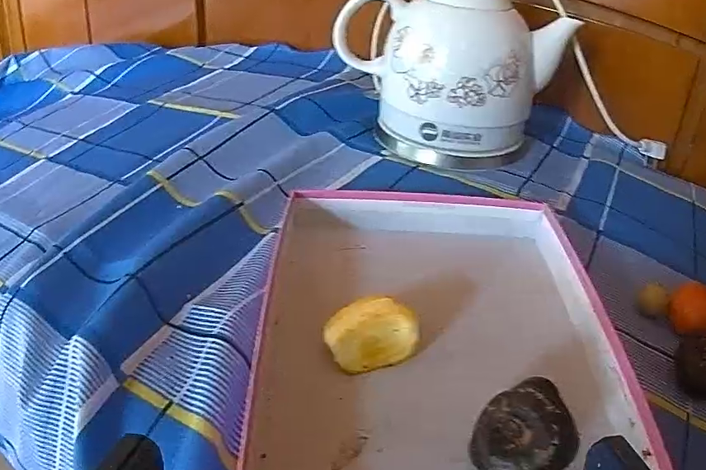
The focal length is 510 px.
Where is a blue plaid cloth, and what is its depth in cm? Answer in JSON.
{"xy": [87, 209], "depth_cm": 37.7}
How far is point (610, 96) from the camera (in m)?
0.527
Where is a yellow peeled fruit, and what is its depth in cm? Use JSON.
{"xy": [372, 334], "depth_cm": 26.1}
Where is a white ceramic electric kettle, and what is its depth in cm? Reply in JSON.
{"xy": [454, 77], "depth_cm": 40.4}
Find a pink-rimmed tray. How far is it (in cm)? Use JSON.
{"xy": [611, 340], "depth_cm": 25.7}
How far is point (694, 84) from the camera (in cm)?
46.3
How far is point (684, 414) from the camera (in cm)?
25.6
